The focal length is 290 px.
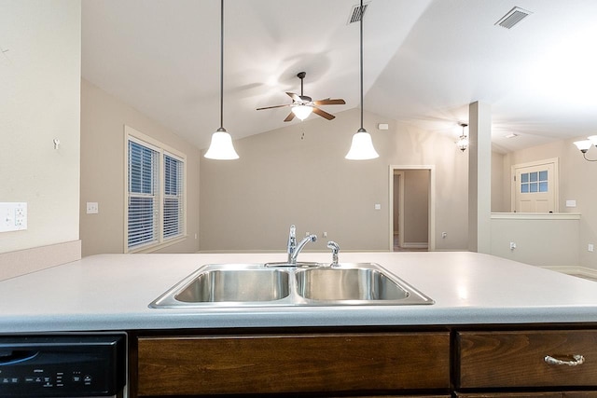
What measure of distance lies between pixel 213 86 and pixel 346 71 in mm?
1974

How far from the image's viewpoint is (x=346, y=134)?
20.9 feet

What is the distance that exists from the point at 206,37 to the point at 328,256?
2284 mm

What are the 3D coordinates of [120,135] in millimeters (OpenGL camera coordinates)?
(-2034, 726, -3289)

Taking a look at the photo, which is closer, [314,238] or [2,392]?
[2,392]

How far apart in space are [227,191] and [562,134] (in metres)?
6.32

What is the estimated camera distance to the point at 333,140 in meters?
6.35

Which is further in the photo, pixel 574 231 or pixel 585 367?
pixel 574 231

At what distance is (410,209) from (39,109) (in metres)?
8.09

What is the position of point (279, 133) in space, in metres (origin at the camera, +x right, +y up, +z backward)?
(-0.42, 1.44, -6.32)

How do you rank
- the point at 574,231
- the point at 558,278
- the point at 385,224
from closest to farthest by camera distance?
the point at 558,278
the point at 574,231
the point at 385,224

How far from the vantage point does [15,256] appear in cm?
110

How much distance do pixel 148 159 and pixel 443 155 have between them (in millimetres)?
5902

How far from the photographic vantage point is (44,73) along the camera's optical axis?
1.24 meters

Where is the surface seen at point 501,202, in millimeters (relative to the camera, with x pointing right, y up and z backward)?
(4703, -86, -6660)

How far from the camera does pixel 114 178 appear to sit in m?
3.18

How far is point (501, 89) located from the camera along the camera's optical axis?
3955 mm

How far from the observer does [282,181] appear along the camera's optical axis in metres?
6.32

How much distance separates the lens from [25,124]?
45.5 inches

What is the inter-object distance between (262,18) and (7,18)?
6.37ft

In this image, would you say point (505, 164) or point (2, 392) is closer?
point (2, 392)

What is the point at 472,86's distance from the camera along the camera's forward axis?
4.02 meters

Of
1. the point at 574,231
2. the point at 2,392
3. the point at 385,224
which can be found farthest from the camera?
the point at 385,224
